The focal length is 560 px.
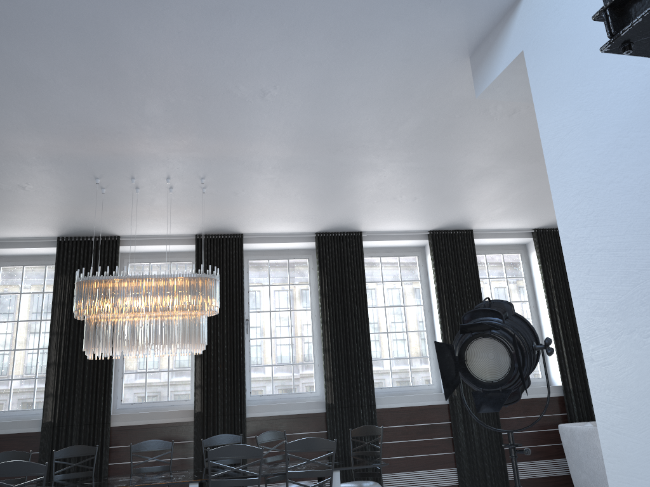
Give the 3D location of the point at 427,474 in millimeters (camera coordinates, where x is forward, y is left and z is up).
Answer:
(6684, -1218, -3018)

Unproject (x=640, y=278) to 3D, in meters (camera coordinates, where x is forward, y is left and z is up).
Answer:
(2.30, -1.29, -0.24)

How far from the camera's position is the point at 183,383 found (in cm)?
694

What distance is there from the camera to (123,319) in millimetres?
5180

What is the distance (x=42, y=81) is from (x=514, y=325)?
3.26 meters

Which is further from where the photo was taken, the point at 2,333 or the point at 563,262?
the point at 563,262

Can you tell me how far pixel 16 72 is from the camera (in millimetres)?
3551

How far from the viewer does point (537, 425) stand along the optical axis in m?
7.05

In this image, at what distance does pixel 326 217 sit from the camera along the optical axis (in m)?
6.74

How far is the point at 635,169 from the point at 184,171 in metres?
3.86

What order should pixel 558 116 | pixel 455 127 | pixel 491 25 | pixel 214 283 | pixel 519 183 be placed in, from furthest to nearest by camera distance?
pixel 519 183, pixel 214 283, pixel 455 127, pixel 491 25, pixel 558 116

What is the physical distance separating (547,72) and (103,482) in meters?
4.41

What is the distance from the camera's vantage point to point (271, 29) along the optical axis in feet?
10.8

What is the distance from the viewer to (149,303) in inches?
192

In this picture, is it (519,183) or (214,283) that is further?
(519,183)

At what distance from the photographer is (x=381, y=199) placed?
6.26m

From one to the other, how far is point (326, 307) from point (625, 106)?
508 centimetres

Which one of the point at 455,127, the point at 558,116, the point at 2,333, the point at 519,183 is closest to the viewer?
the point at 558,116

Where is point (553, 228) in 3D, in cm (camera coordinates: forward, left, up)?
(784, -318, -11)

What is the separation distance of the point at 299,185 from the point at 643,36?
15.1 feet

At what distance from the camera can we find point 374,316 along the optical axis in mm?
7552

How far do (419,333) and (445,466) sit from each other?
165cm

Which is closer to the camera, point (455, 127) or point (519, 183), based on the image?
point (455, 127)
